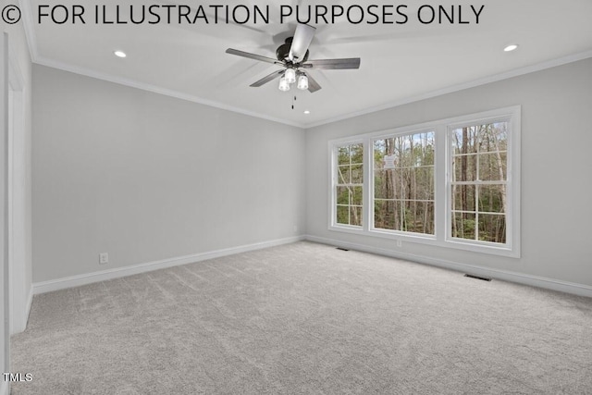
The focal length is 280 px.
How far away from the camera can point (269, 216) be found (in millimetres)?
5512

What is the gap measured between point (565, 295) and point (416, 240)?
177 cm

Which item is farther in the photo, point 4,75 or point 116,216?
point 116,216

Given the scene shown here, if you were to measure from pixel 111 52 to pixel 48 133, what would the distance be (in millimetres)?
1176

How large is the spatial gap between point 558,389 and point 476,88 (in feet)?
11.5

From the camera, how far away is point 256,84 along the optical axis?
3082 mm

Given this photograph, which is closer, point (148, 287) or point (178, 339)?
point (178, 339)

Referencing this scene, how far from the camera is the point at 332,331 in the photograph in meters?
2.27

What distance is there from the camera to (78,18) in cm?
234

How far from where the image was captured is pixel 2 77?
4.82 ft

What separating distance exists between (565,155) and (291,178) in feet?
13.8

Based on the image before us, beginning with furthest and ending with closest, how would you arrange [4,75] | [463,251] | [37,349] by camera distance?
[463,251]
[37,349]
[4,75]

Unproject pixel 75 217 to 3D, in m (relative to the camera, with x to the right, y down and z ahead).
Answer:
(-2.63, 0.24, 3.30)

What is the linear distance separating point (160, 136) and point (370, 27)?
3112 mm

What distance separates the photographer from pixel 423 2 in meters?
2.18

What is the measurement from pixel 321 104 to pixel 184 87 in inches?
84.8

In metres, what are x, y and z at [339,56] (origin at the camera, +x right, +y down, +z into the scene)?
(0.48, -1.54, 3.03)

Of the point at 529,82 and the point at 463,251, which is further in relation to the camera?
the point at 463,251

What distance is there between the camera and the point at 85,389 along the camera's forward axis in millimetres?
1615

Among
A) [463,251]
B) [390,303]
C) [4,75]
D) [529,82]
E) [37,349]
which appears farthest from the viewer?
[463,251]

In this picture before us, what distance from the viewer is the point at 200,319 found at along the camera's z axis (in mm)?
2482

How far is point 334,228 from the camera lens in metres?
5.63

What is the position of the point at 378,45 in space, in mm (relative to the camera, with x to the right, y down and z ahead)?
(840, -1539, 2809)
